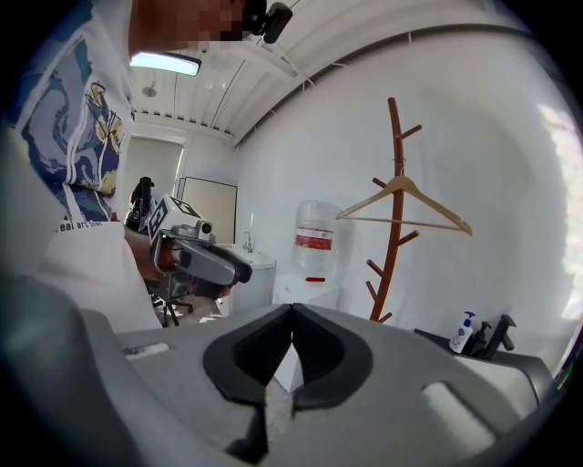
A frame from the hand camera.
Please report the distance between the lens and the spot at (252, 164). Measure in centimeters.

195.2 cm

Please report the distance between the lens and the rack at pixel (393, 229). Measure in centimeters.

38.5 cm

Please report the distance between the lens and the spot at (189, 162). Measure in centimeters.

217.5 cm

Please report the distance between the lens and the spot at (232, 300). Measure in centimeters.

110.9 cm

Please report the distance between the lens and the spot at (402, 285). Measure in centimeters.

53.3 cm

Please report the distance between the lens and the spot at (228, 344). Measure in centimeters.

5.1 cm

